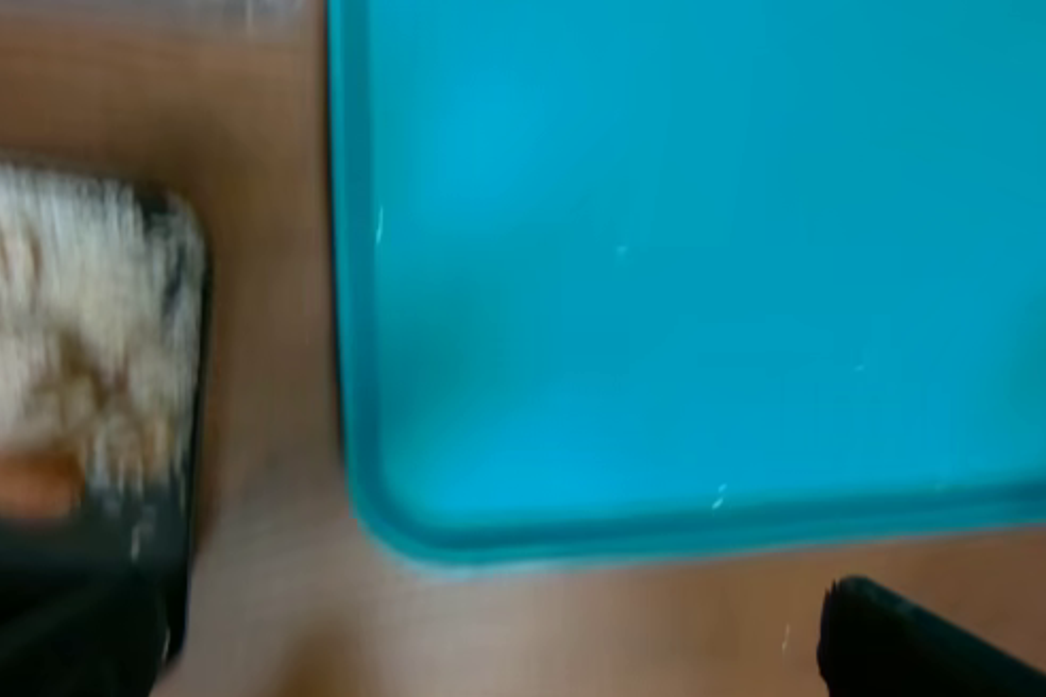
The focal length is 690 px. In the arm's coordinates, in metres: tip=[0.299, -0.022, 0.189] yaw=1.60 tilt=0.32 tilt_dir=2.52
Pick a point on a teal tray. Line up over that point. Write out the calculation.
Teal tray: pixel (755, 209)
Going straight down, the gripper lands at: (400, 347)
Offset right in the picture ~ 0.151 m
Offset up in the picture ~ 0.057 m
Picture right, in the arm's axes = (cos(yaw), sin(yaw)) = (cos(1.60), sin(1.60)) = (-0.029, 1.000)
Picture up, in the arm's axes = (-sin(yaw), cos(yaw)) = (-1.000, -0.029)
Move = offset right * picture right + offset up * picture up = 0.151 * (-0.029, 1.000) + 0.057 * (-1.000, -0.029) = (-0.061, 0.149) m
Target = tip + move = (0.299, -0.022) + (-0.061, 0.149) = (0.238, 0.127) m
Distance to move = sqrt((-0.061)**2 + 0.149**2) = 0.161 m
Lined up before the move (within 0.02 m)? 0.161 >= 0.02, so no
